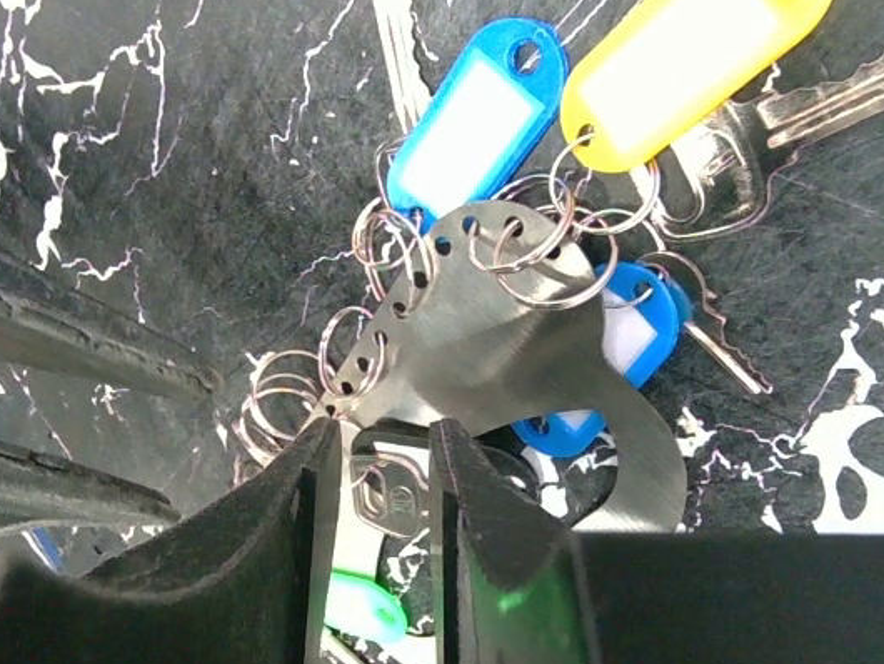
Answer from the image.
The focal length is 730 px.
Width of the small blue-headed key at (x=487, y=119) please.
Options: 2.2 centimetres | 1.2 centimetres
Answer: 2.2 centimetres
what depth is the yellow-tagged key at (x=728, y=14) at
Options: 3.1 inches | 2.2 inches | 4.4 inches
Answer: 4.4 inches
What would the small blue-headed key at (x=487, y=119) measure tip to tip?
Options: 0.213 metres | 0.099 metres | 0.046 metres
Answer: 0.046 metres
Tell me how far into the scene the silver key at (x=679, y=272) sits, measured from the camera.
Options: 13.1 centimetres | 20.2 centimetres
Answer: 13.1 centimetres
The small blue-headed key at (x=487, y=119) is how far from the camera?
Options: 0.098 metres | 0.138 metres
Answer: 0.138 metres
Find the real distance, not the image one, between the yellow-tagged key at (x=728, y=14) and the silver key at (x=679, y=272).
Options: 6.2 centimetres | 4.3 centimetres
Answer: 4.3 centimetres
